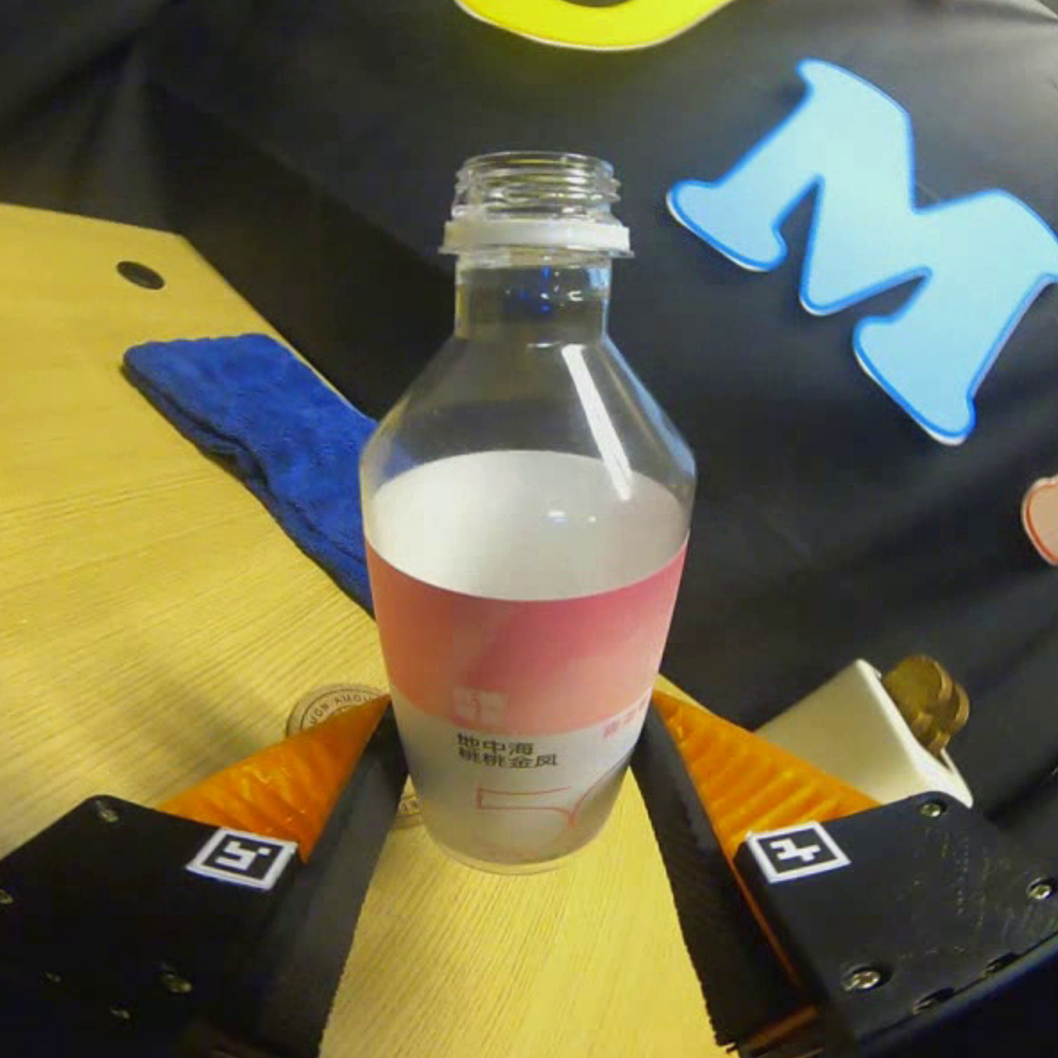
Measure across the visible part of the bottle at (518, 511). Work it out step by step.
Actual size ≈ 5.0 cm
Edges: (362, 511), (690, 511)
Size in pixels = 690 - 362 = 328 px
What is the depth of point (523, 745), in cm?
8.7
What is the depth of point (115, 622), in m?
0.20
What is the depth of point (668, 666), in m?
0.54
